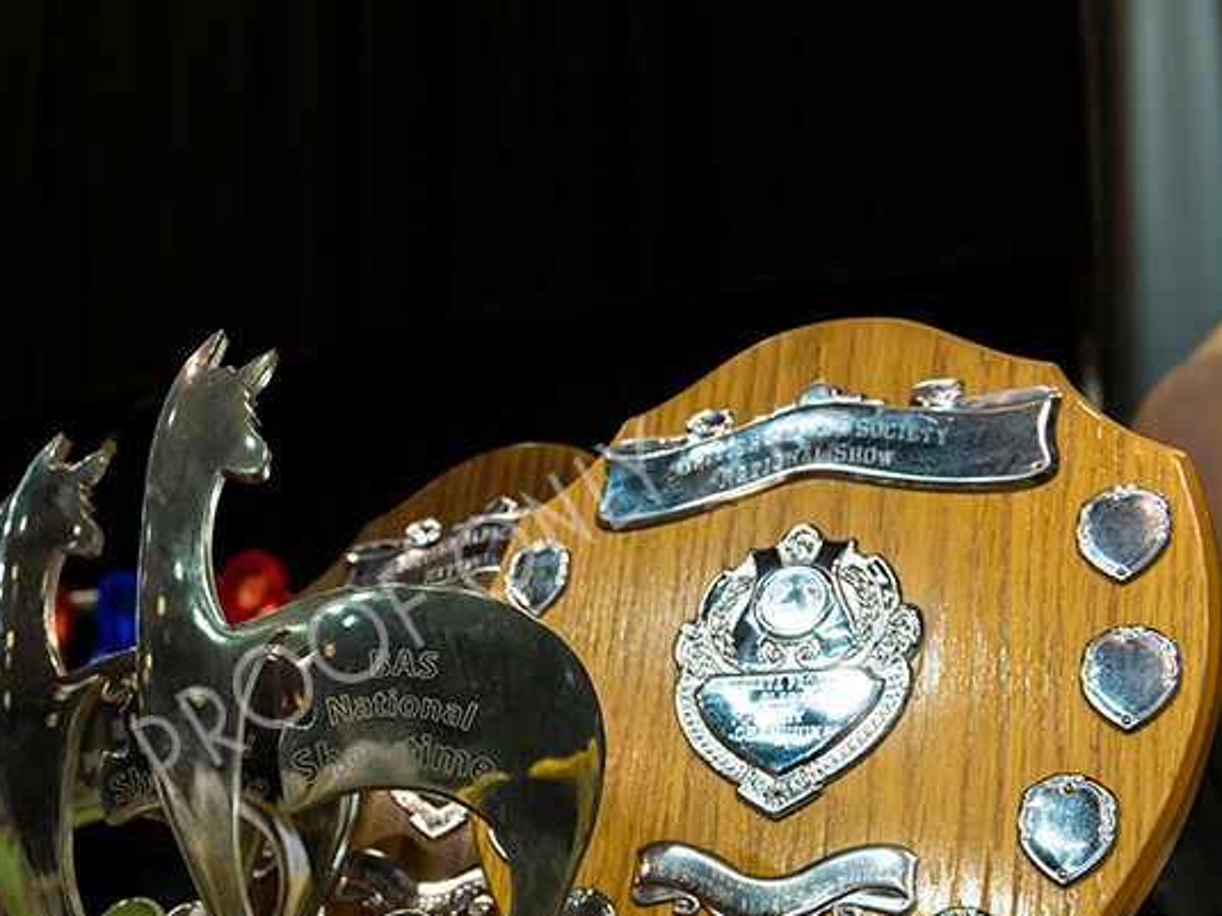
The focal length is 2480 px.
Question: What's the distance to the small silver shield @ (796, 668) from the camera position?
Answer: Around 106.6 cm

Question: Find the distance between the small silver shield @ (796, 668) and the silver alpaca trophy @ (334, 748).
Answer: Around 22.4 cm

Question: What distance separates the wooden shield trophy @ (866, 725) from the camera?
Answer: Around 103.8 cm

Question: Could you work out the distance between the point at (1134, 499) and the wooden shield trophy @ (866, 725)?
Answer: Around 14.2 cm

